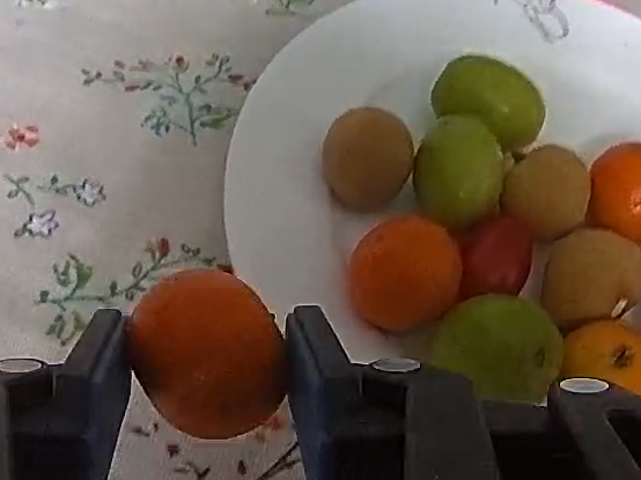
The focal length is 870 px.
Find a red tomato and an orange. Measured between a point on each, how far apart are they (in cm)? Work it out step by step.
Red tomato: pixel (500, 249), depth ≈ 22.7 cm
Orange: pixel (204, 342), depth ≈ 13.9 cm
Difference in the image plane ≈ 8.0 cm
Depth difference = 22.7 − 13.9 = 8.8 cm
Distance = √(difference in the image plane² + depth difference²) = √(8.0² + 8.8²) = 11.9 cm
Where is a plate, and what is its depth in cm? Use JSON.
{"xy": [616, 76], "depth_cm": 29.5}
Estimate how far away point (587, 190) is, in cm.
23.9
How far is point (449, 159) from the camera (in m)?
0.239
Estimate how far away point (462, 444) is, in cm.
8.3
